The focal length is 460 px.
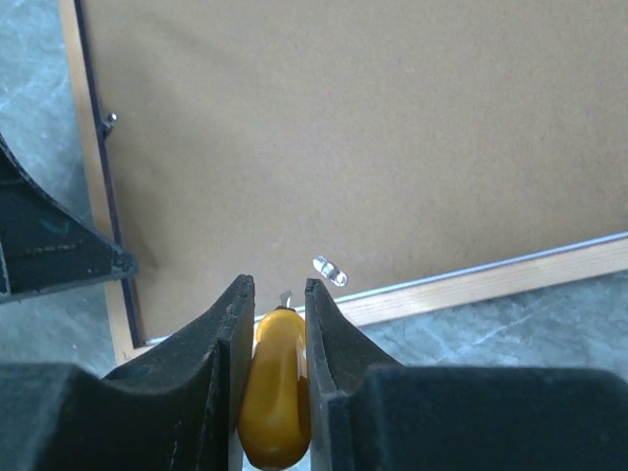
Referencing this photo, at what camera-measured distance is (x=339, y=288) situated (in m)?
0.275

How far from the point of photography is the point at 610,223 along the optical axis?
0.240m

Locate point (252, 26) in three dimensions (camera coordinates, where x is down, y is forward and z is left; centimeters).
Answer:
(-14.0, 30.5, 4.2)

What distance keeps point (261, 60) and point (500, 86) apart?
0.488 ft

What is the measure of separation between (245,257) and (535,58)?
0.668ft

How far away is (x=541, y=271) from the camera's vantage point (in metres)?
0.245

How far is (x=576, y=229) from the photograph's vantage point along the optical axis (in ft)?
0.799

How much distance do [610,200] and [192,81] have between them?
26.3 centimetres

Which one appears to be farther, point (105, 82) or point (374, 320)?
point (105, 82)

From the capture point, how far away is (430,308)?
0.854 feet

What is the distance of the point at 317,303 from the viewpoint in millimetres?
115

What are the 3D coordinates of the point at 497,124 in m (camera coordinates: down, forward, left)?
(-0.062, 0.257, -0.102)

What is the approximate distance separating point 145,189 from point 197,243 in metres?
0.057

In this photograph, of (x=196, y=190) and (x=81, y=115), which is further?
(x=81, y=115)

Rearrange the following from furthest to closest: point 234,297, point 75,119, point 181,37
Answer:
point 75,119, point 181,37, point 234,297

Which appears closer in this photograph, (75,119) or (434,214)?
(434,214)

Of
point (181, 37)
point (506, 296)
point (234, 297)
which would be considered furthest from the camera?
point (181, 37)

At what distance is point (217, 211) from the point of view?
0.981 ft

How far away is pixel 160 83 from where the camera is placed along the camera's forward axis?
12.58 inches

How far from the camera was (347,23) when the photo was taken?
0.935 feet

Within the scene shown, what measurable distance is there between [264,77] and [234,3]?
0.063m

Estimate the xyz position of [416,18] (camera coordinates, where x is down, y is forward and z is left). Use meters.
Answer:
(-0.130, 0.273, -0.061)

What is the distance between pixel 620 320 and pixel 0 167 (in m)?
0.337
